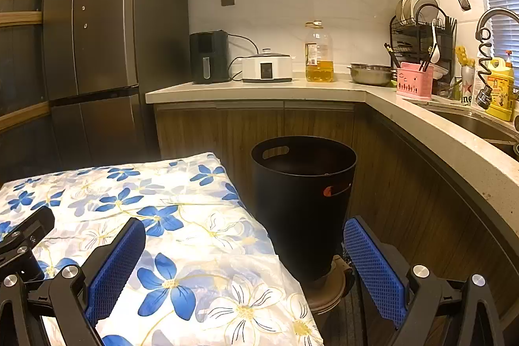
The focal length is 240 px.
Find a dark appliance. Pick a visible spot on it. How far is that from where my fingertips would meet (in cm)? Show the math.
Where the fingertips would meet: at (246, 221), depth ≈ 12.9 cm
Dark appliance: at (209, 46), depth ≈ 125.2 cm
Forward = object depth − fingertip depth = 125.2 − 12.9 = 112.3 cm
Right of the fingertips ≈ -19.4 cm
Down from the fingertips ≈ -63.4 cm
Total distance = √(forward² + right² + down²) = √(112.3² + (-19.4)² + (-63.4)²) = 130.4 cm
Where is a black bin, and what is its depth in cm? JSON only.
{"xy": [311, 211], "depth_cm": 41.9}
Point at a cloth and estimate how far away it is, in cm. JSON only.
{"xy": [209, 321], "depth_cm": 22.8}
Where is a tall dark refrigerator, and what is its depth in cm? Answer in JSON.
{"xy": [115, 8], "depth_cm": 81.2}
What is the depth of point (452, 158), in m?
0.287
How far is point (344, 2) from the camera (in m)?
1.201
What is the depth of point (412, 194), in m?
0.485
